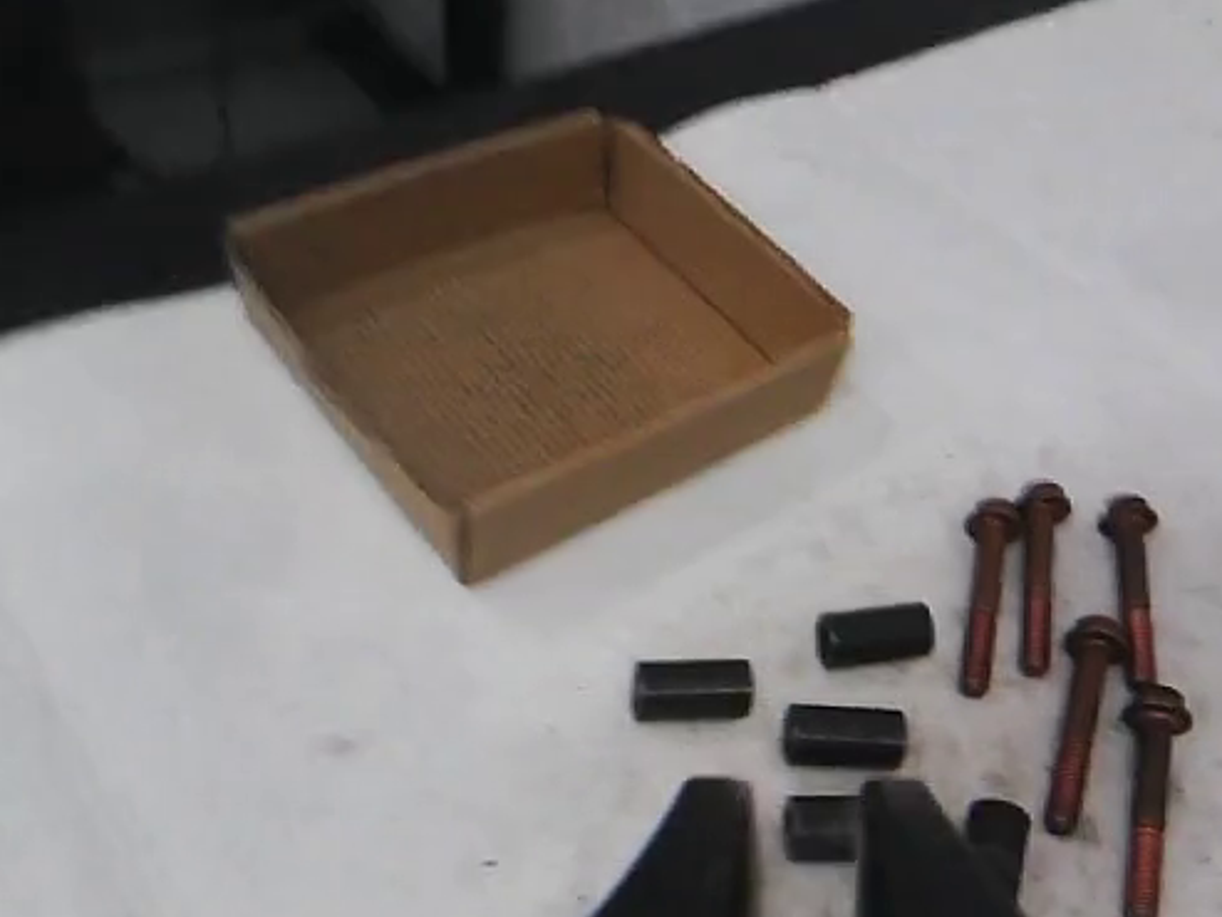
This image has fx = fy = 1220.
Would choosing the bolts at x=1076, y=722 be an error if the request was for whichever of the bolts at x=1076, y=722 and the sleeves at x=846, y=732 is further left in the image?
Yes.

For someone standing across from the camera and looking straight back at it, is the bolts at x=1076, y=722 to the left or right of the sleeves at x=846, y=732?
Left.

